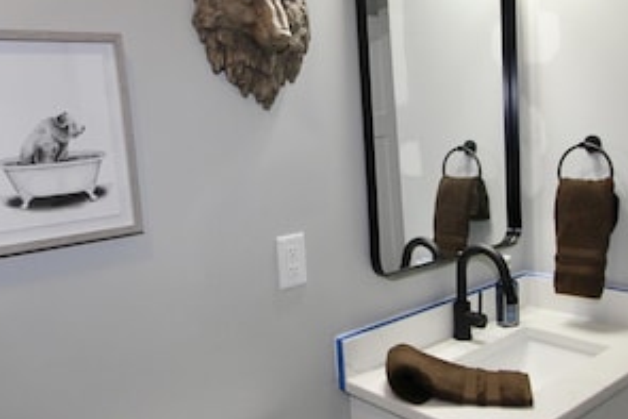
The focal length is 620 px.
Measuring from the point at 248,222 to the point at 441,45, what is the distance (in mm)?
796

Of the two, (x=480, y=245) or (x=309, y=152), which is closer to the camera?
(x=309, y=152)

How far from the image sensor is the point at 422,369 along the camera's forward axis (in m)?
1.38

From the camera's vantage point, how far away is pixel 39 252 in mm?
1105

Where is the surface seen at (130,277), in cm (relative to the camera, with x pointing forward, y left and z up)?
(121, 36, -14)

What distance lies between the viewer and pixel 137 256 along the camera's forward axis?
47.9 inches

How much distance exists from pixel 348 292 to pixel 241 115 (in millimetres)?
519

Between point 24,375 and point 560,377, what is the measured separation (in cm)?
118

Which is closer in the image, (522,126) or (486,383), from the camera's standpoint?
(486,383)

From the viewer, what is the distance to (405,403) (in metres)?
1.39

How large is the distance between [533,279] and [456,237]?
0.39 metres

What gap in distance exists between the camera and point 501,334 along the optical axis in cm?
179

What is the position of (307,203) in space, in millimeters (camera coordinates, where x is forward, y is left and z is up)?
(1476, 16, 10)

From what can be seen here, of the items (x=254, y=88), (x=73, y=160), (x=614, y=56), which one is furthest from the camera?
(x=614, y=56)

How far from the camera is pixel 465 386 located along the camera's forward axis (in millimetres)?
1381

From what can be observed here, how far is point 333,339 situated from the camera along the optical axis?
154cm

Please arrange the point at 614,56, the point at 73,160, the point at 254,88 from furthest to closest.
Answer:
the point at 614,56, the point at 254,88, the point at 73,160

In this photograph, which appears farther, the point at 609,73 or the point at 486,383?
the point at 609,73

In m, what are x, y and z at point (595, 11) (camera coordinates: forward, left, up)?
(1.82, -0.79, 0.55)

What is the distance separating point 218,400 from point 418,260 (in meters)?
0.69

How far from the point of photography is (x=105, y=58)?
1.16 m

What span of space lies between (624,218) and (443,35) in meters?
0.75

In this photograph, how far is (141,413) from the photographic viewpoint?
4.05 feet
